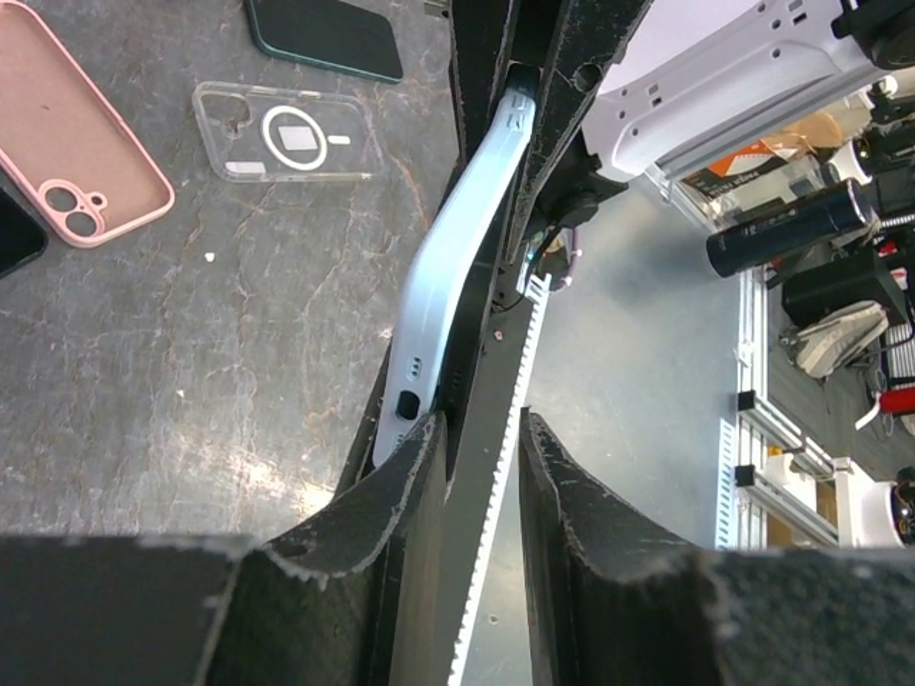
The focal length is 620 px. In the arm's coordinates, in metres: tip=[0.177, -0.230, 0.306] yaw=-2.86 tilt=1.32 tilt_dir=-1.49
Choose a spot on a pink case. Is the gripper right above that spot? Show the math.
Pink case: pixel (30, 116)
Spot straight below the gripper: (173, 518)
Offset right in the image ≈ -0.123 m
Offset up in the image ≈ 0.229 m
Image right, in the arm's axes = (cos(yaw), sin(yaw)) = (cos(-2.86), sin(-2.86)) = (-0.961, -0.278)
Image up, in the arm's axes = (-sin(yaw), cos(yaw)) = (0.278, -0.961)
Move = offset right × image right + offset up × image up = -0.123 × (-0.961, -0.278) + 0.229 × (0.278, -0.961) = (0.182, -0.186) m
Goal = tip + move = (0.177, -0.230) + (0.182, -0.186) = (0.359, -0.416) m
Distance to move = √(0.182² + (-0.186)²) = 0.260 m
Lined up (within 0.02 m)? 0.260 ≥ 0.02, so no
